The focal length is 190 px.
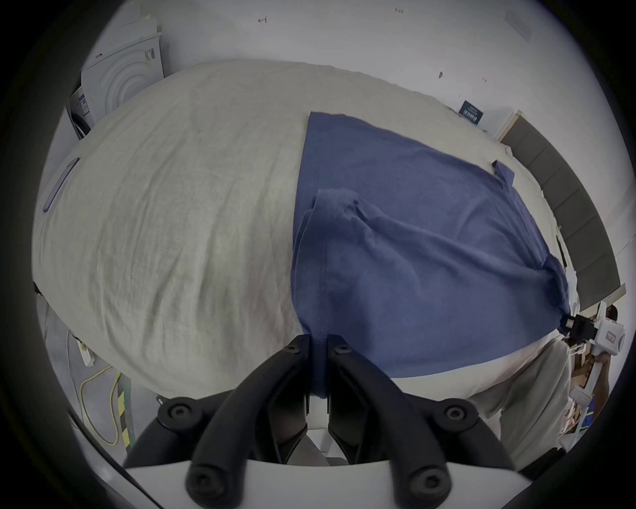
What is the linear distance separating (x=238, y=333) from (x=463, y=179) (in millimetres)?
375

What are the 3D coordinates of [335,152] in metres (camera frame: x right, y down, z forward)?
(0.021, -0.123, 0.204)

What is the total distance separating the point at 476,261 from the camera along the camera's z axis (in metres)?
0.173

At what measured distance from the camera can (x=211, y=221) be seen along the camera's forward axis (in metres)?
0.146

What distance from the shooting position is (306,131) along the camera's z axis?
0.737 feet

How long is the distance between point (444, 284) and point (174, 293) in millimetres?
246

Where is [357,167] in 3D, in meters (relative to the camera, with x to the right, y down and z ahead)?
(0.046, -0.102, 0.200)

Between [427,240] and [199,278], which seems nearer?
[199,278]

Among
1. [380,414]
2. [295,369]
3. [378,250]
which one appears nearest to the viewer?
[380,414]

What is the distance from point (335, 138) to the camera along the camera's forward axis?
0.719ft

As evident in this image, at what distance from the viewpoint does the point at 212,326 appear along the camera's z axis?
0.114m

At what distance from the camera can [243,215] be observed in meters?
0.153

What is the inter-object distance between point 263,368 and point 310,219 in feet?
0.392

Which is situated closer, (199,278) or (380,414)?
(380,414)

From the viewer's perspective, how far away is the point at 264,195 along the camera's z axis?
166 mm

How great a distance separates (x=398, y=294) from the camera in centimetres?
14.8

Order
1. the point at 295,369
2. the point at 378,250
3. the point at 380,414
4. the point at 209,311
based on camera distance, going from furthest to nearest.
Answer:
the point at 378,250 → the point at 209,311 → the point at 295,369 → the point at 380,414

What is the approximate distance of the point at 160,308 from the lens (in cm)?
11.1

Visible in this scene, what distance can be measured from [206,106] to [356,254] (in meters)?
0.379

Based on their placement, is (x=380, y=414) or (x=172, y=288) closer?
(x=380, y=414)

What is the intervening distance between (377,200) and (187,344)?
0.214 m

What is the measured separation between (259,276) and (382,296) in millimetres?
97

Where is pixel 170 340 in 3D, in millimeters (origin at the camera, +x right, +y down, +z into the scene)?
(-115, 66, 105)
